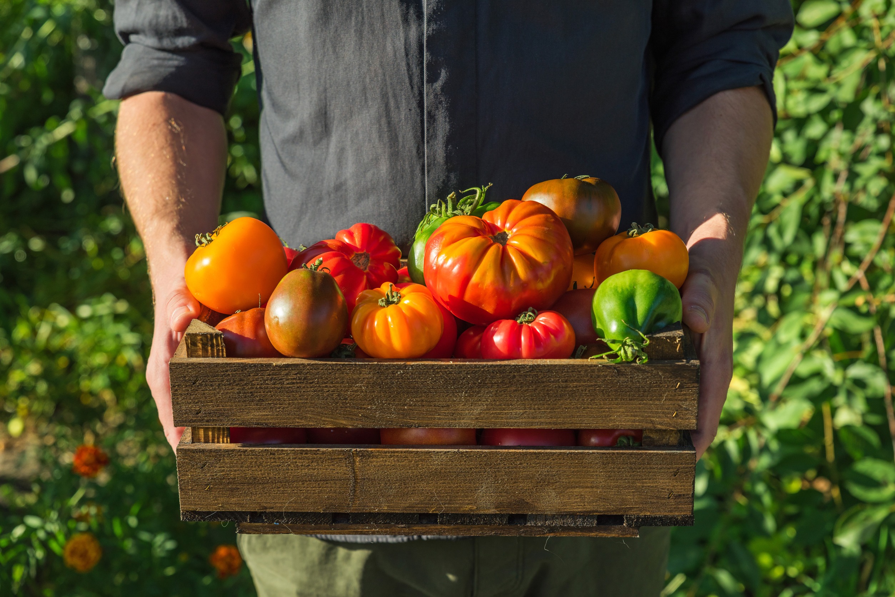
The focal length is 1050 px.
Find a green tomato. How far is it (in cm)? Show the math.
Position in the image: (634, 310)
Edges: (604, 339), (666, 279)
Size in pixels = sqrt((666 - 604)^2 + (339 - 279)^2) = 86 px
True size ≈ 5.9 cm
Distance from the camera = focal length * true size / size in pixels = 1050 * 5.9 / 86 = 72.0 cm
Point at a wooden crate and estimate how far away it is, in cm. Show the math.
Position in the image: (435, 471)
Edges: (181, 442), (693, 449)
Size in pixels = sqrt((693 - 181)^2 + (449 - 442)^2) = 512 px
True size ≈ 36.3 cm
Distance from the camera = focal length * true size / size in pixels = 1050 * 36.3 / 512 = 74.4 cm
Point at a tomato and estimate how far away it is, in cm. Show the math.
Position in the image: (498, 261)
Edges: (427, 281), (570, 243)
Size in pixels = sqrt((570 - 427)^2 + (281 - 243)^2) = 148 px
True size ≈ 10.8 cm
Distance from the camera = focal length * true size / size in pixels = 1050 * 10.8 / 148 = 76.6 cm
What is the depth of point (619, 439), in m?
0.757
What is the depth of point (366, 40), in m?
0.902
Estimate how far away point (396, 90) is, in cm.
90.6
